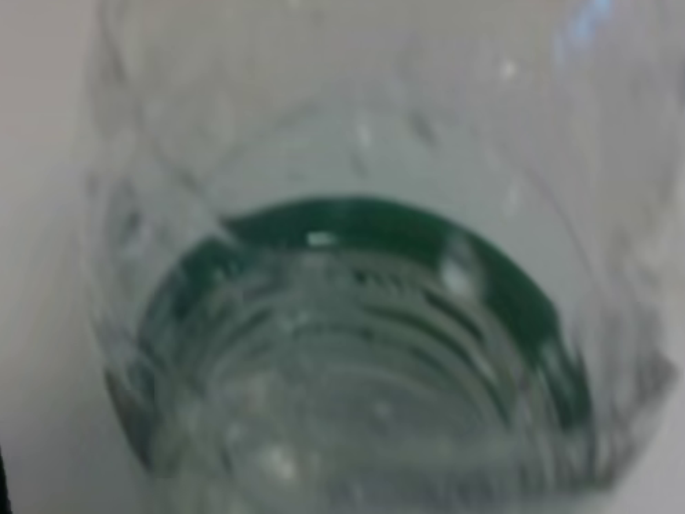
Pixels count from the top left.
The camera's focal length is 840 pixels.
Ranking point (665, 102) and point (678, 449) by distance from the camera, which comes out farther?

point (665, 102)

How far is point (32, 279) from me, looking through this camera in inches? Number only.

8.4

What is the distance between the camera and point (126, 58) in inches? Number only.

10.5

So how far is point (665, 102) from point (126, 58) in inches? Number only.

7.0

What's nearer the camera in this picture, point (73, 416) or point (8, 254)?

point (73, 416)

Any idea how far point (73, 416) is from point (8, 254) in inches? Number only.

2.1

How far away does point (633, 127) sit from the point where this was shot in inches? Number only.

10.9

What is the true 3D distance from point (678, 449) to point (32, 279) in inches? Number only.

6.4

